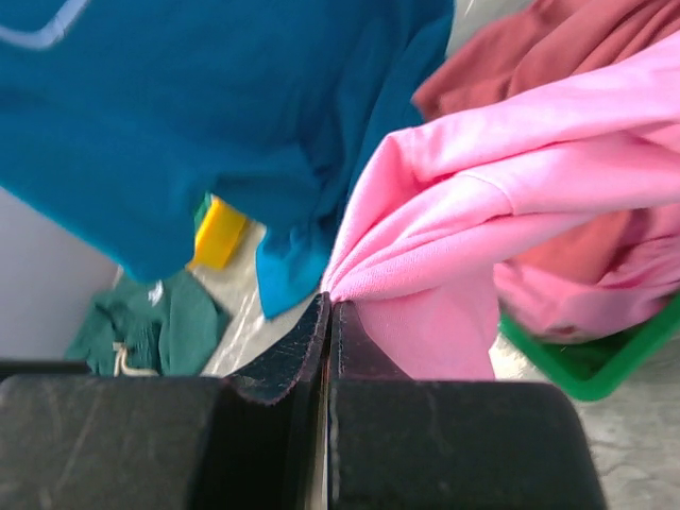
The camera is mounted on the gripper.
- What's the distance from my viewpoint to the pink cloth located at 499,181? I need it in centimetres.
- about 13.3 cm
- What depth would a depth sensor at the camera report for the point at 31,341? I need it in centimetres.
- about 67.9 cm
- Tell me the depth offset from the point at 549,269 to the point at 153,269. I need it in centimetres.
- about 5.4 cm
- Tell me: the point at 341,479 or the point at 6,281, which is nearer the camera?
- the point at 341,479
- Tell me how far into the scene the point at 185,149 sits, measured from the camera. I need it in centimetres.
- about 33.5 cm
